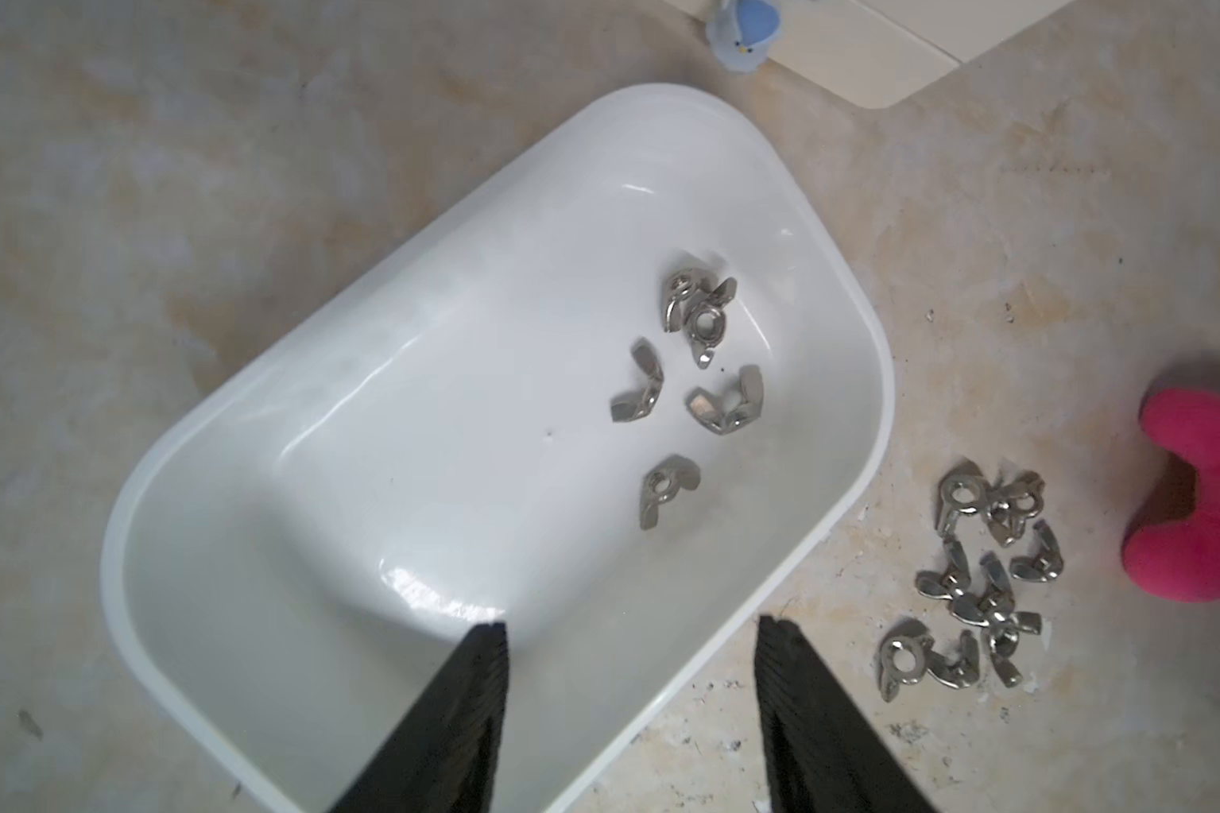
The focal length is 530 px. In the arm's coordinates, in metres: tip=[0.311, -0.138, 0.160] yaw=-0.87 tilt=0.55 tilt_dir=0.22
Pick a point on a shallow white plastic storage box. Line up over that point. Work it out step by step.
Shallow white plastic storage box: at (366, 459)
Where the gripper would land: (558, 472)
Offset right in the picture ≈ -0.076 m
Offset up in the picture ≈ 0.009 m
Picture right, in the arm's axes = (cos(yaw), sin(yaw)) = (cos(-0.87), sin(-0.87)) = (0.645, -0.764)
Picture up, in the arm's axes = (-sin(yaw), cos(yaw)) = (0.764, 0.645)
Move = offset right * picture right + offset up * picture up = -0.076 * (0.645, -0.764) + 0.009 * (0.764, 0.645) = (-0.042, 0.064) m
Target = tip + move = (0.311, -0.138) + (-0.042, 0.064) = (0.269, -0.074) m
Length of the move = sqrt((-0.042)^2 + 0.064^2) = 0.077 m
Lined up before moving (within 0.02 m)? 0.077 >= 0.02, so no
